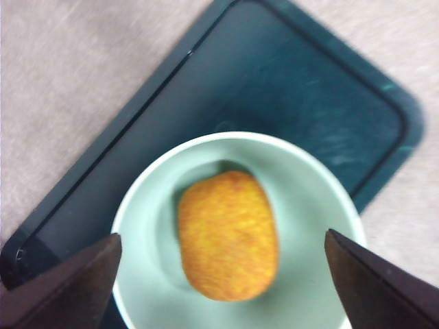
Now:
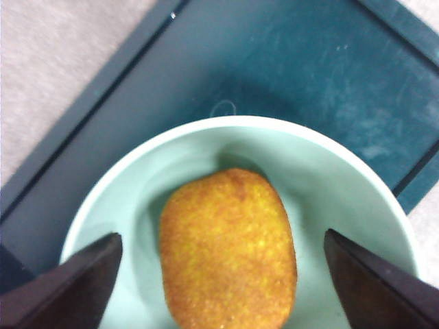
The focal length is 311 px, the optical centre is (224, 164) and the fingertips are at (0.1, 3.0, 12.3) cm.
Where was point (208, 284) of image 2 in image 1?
[214, 250]
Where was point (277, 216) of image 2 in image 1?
[263, 203]
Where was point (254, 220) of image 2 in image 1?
[247, 205]
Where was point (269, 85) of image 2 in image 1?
[259, 109]
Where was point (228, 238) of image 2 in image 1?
[228, 218]
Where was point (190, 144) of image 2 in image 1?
[199, 153]
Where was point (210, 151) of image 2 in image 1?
[214, 158]
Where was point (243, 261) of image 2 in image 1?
[239, 234]
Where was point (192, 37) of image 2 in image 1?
[199, 75]
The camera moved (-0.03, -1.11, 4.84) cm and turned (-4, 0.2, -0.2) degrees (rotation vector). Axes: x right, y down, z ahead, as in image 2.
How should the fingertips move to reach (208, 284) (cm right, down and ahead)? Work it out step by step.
Match in image 1: (214, 250)
Lens distortion: small
With the camera's turn undone = (214, 250) rotated by (4, -0.2, 0.2) degrees = (213, 227)
Disparity in y = 227 - 284 = -57 px
Pixels from centre = 227 - 164 = 63 px
Depth = (focal length * move down - pixels from centre * move ahead) / disparity = (311 * (-1.11) - 63 * 4.84) / (-57) = (-345.21 - 304.92) / (-57) = -650.13 / (-57) = 11.4 cm
Right of the camera = (x - centre x) * depth / focal length = (208 - 224) * 11.4 / 311 = -0.6 cm
Down from the camera = (y - centre y) * depth / focal length = (284 - 164) * 11.4 / 311 = 4.4 cm
Offset = (right, down, depth) - fingertips = (-0.6, 4.4, 11.4) - (0.1, 3.0, 12.3) = (-0.7, 1.4, -0.9) cm
Between the fingers? yes
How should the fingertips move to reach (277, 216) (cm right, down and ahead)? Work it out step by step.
Match in image 1: (263, 203)
Lens distortion: small
With the camera's turn undone = (263, 203) rotated by (4, -0.2, 0.2) degrees = (262, 181)
Disparity in y = 181 - 216 = -35 px
Pixels from centre = 181 - 164 = 17 px
Depth = (focal length * move down - pixels from centre * move ahead) / disparity = (311 * (-1.11) - 17 * 4.84) / (-35) = (-345.21 - 82.28) / (-35) = -427.49 / (-35) = 12.2 cm
Right of the camera = (x - centre x) * depth / focal length = (277 - 224) * 12.2 / 311 = 2.1 cm
Down from the camera = (y - centre y) * depth / focal length = (216 - 164) * 12.2 / 311 = 2.0 cm
Offset = (right, down, depth) - fingertips = (2.1, 2.0, 12.2) - (0.1, 3.0, 12.3) = (2.0, -1.0, -0.1) cm
Between the fingers? yes
